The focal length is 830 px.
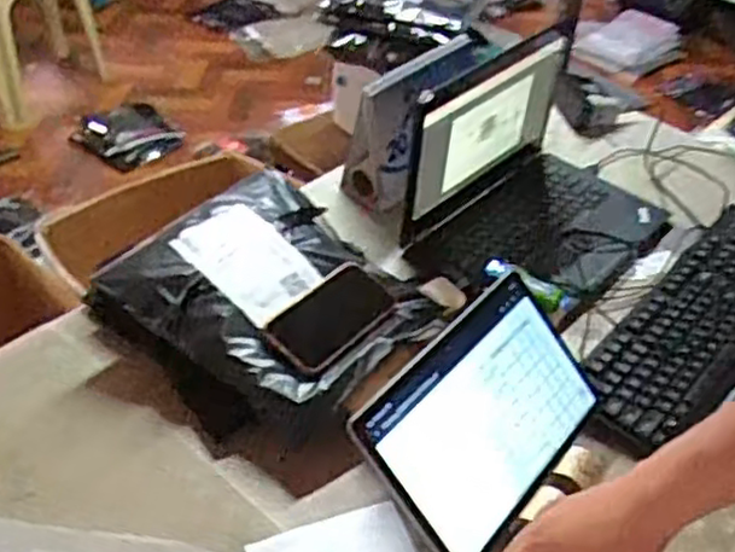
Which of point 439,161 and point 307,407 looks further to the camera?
point 439,161

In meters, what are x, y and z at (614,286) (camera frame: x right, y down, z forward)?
(0.313, 0.014, 1.027)

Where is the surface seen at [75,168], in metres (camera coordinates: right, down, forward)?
(-0.925, -0.341, 2.703)

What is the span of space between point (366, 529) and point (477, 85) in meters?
0.539

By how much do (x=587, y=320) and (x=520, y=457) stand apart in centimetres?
23.2

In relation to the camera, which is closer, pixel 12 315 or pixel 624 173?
pixel 624 173

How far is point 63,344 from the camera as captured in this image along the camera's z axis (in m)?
0.920

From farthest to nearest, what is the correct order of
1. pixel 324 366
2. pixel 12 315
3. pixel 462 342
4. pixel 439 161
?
pixel 12 315 → pixel 439 161 → pixel 324 366 → pixel 462 342

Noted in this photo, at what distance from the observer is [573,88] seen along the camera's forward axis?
132.0 centimetres

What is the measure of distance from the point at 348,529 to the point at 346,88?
1.077 metres

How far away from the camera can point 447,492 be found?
2.653ft

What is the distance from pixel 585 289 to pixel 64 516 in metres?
0.627

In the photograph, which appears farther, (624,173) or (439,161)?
(624,173)

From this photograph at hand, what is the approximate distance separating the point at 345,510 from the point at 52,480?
0.909 ft

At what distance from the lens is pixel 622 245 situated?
1.082 metres

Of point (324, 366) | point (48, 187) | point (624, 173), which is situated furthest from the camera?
point (48, 187)

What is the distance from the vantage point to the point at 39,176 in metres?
2.657

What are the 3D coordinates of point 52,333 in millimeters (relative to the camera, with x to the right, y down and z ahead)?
(-347, 64, 941)

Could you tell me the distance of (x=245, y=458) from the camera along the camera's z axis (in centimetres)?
79.3

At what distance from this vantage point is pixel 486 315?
783 millimetres

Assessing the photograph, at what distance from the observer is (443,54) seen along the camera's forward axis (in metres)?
1.088

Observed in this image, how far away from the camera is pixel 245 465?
788mm

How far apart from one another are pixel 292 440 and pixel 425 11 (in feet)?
2.781
